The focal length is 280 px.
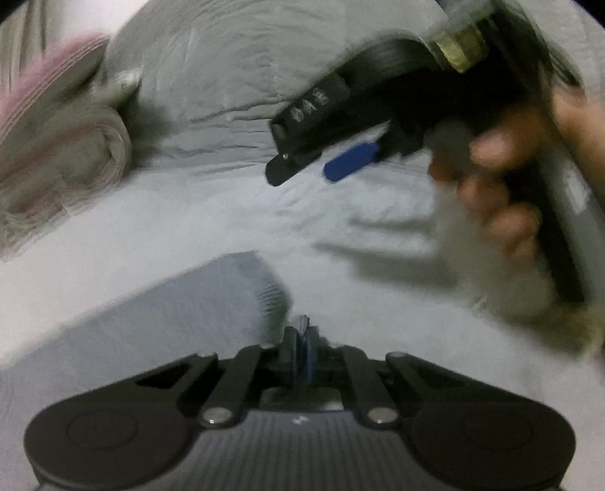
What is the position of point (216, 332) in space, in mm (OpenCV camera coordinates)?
(-51, 41, 163)

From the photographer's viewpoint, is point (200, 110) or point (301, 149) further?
point (200, 110)

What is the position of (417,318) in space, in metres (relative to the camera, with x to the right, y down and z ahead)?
(0.071, 0.032, 0.160)

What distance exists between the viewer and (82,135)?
488 mm

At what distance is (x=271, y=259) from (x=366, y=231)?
3.39 inches

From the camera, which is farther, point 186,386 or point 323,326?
point 323,326

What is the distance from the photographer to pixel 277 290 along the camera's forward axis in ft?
0.631

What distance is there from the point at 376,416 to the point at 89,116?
2.645ft

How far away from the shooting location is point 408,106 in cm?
9.9

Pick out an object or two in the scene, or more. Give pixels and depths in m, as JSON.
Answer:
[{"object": "bed", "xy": [227, 227], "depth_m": 0.276}]

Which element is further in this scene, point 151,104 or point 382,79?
point 151,104

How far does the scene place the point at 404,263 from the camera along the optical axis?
0.669 ft

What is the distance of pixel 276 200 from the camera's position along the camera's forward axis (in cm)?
31.1

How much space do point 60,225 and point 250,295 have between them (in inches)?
19.80

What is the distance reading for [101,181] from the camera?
0.546 meters

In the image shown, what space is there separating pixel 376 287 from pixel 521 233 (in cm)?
10.2

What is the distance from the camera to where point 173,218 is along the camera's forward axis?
1.038 feet

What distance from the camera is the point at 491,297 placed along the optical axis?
151 mm
